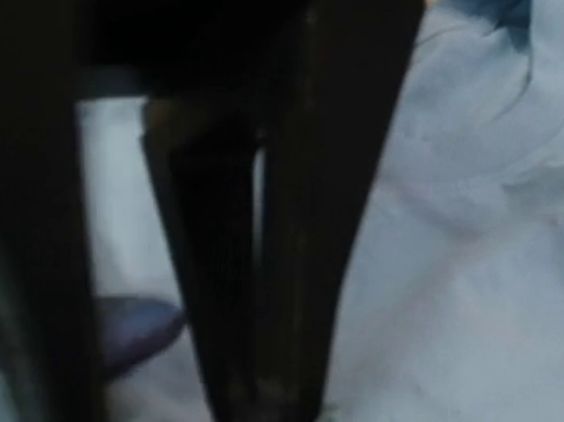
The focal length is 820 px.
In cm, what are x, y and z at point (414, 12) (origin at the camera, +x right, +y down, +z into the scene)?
(1.8, -2.7, 10.9)

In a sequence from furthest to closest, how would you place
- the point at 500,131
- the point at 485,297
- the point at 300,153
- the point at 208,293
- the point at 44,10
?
the point at 500,131
the point at 485,297
the point at 208,293
the point at 300,153
the point at 44,10

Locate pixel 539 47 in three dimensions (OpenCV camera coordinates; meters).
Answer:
(0.096, -0.061, 0.296)

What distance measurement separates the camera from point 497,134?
0.266 m

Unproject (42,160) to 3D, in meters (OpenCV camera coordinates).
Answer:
(-0.026, -0.005, 0.087)

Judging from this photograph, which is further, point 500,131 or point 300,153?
point 500,131

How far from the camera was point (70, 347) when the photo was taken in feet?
0.302

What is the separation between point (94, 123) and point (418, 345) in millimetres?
125

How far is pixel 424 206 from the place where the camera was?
0.241 meters

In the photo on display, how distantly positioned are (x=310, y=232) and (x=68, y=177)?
33 millimetres

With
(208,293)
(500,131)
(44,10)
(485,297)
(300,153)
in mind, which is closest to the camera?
(44,10)

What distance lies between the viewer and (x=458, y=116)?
0.271m

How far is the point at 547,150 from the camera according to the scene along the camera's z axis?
0.261 m

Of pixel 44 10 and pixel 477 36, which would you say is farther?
pixel 477 36

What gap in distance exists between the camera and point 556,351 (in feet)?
0.653

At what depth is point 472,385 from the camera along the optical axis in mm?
190

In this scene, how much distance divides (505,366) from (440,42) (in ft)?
0.449

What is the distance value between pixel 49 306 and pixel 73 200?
12 millimetres

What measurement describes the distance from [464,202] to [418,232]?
0.022 m

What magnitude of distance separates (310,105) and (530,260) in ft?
0.456

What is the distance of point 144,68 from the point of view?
131 millimetres

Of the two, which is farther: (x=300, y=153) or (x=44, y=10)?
(x=300, y=153)

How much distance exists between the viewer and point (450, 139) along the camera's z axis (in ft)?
0.866
